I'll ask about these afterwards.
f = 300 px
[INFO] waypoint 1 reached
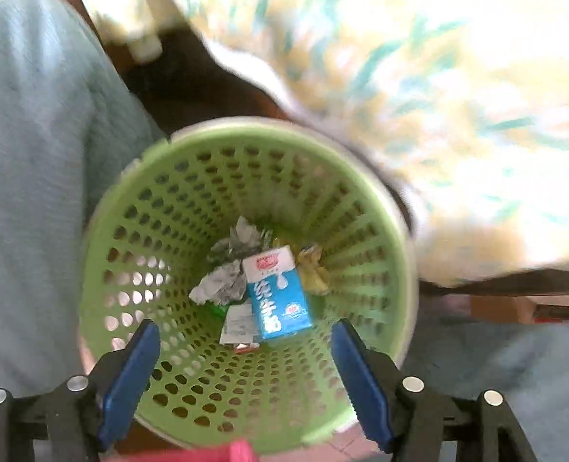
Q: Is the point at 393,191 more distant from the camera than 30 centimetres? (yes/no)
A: no
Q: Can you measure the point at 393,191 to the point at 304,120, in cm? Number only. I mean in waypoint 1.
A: 8.2
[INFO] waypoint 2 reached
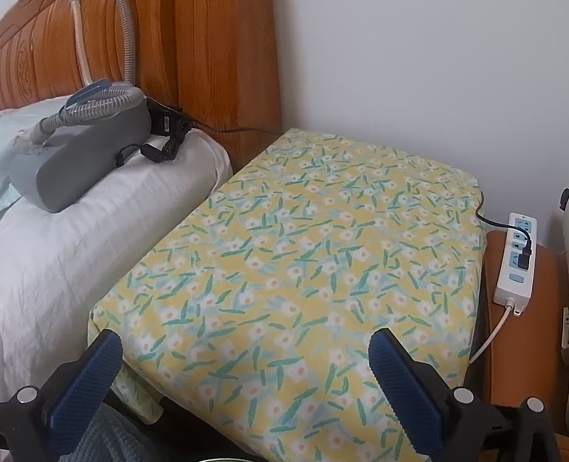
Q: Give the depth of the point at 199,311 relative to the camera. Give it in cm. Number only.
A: 30.0
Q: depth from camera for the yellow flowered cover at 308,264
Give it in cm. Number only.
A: 34.6
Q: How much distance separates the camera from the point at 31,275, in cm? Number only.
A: 26.7
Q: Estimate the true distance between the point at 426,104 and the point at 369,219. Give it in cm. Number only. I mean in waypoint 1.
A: 10.8
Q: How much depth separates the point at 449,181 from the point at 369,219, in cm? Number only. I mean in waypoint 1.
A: 7.1
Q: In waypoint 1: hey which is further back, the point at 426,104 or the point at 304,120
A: point at 304,120
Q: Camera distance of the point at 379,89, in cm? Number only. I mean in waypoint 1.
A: 12.9
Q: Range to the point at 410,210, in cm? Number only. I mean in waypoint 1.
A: 18.3
